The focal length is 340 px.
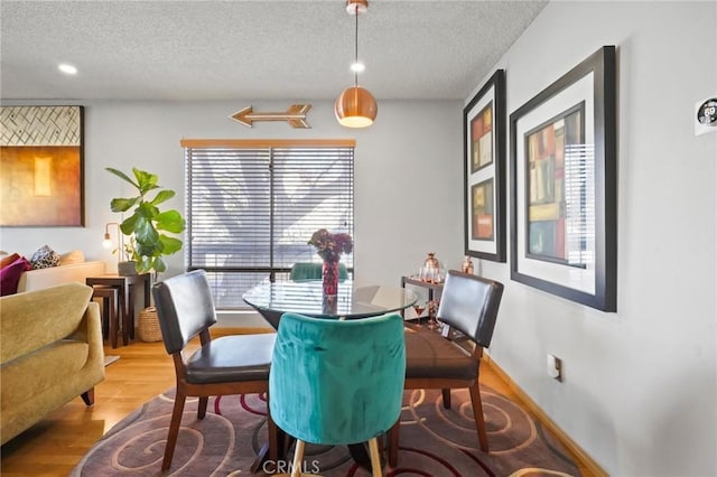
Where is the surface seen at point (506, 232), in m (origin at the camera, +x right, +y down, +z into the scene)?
(1.12, -0.05, 2.58)

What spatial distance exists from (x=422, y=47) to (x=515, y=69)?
2.25ft

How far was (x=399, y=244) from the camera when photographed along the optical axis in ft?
11.9

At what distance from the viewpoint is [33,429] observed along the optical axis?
1967mm

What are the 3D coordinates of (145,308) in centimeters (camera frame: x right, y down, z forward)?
(-224, 74, 359)

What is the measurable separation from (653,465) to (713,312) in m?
0.68

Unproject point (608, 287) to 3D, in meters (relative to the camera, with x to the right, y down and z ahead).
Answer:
(1.09, 0.21, 1.48)

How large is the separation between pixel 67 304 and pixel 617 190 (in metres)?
2.83

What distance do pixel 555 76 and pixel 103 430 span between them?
3.27 m

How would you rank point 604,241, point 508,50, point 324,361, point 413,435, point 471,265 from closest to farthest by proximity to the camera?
point 324,361 < point 604,241 < point 413,435 < point 508,50 < point 471,265

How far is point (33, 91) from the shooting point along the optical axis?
3395 millimetres

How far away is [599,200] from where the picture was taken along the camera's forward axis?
1515mm

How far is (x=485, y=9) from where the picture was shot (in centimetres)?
208

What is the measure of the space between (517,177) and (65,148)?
4423 millimetres

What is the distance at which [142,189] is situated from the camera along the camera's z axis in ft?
10.7

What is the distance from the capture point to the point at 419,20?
86.1 inches

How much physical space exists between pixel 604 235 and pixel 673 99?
562 mm

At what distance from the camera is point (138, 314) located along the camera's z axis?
3627mm

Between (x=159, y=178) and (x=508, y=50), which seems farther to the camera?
(x=159, y=178)

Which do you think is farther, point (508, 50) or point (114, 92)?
point (114, 92)

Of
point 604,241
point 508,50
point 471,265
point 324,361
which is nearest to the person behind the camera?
point 324,361

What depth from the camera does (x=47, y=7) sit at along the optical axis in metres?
2.07

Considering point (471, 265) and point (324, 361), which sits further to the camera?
point (471, 265)
